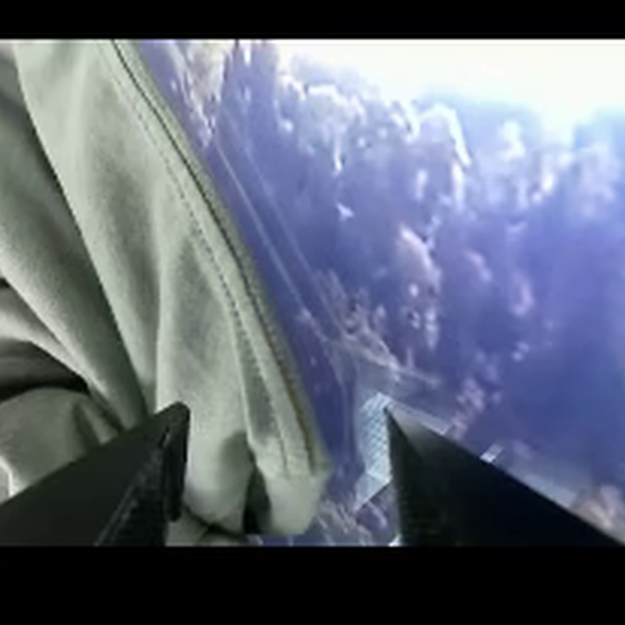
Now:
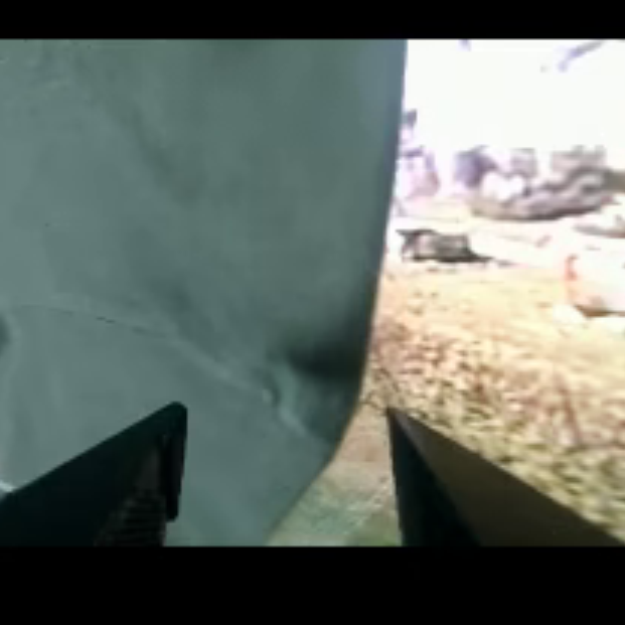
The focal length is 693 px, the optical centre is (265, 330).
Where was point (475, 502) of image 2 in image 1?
on the gripper
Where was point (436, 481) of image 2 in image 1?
on the gripper
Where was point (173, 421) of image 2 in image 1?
on the gripper
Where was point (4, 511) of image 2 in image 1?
on the gripper
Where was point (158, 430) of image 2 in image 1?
on the gripper
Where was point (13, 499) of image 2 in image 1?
on the gripper
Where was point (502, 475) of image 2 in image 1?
on the gripper
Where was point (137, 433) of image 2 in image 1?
on the gripper
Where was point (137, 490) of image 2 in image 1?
on the gripper
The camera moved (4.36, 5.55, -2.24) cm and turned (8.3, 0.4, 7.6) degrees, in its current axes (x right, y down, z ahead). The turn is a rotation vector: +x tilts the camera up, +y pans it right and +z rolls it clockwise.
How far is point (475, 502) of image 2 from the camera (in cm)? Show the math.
In image 1: it moves with the camera, so can't triangulate
Depth ≈ 11.3 cm
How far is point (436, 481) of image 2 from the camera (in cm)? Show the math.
In image 1: it moves with the camera, so can't triangulate
Depth ≈ 12.6 cm
